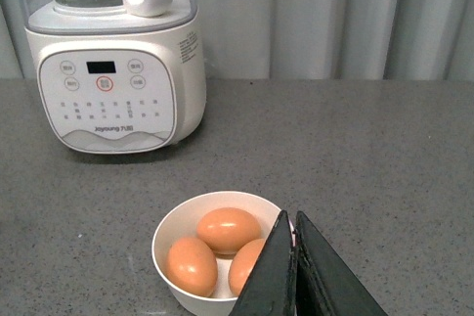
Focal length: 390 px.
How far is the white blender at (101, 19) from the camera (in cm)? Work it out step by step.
Physical size ≈ 19.1 cm
Opposite edges: (27, 29), (196, 8)
Apparent size = √((196 − 27)² + (29 − 8)²) = 170 px
Distance = focal length × physical size / apparent size = 390 × 19.1 / 170 = 43.8 cm
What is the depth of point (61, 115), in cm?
45.2
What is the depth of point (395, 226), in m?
0.401
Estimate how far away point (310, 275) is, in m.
0.077
